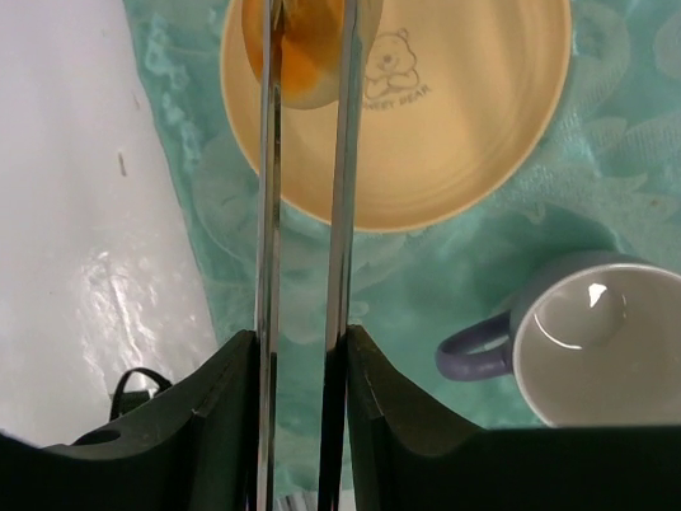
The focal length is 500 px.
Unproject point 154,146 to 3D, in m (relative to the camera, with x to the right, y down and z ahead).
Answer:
(-0.134, -0.078, 0.357)

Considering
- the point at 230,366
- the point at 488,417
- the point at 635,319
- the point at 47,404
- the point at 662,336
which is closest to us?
the point at 230,366

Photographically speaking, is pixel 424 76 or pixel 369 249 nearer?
pixel 424 76

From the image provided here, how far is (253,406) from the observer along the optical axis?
0.121m

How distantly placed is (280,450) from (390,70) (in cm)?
26.8

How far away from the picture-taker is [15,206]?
0.397 m

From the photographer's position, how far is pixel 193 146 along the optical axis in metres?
0.345

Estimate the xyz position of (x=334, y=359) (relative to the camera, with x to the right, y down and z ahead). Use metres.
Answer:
(-0.002, 0.027, 0.130)

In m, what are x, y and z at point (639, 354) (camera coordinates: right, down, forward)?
(0.145, 0.048, 0.246)

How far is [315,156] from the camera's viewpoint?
325 millimetres

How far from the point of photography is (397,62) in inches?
12.08

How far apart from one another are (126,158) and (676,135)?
1.145 feet

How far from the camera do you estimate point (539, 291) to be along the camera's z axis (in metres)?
0.228

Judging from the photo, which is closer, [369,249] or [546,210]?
[546,210]

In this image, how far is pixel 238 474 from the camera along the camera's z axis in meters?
0.101

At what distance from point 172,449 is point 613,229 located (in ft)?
0.960

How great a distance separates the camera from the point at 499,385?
1.038ft

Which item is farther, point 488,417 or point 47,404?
point 47,404

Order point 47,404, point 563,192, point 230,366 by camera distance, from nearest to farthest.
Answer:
point 230,366, point 563,192, point 47,404

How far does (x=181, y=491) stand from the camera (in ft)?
0.200

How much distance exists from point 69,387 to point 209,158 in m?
0.236

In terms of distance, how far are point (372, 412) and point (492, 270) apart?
243 mm

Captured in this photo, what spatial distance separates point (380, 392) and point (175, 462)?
44 millimetres
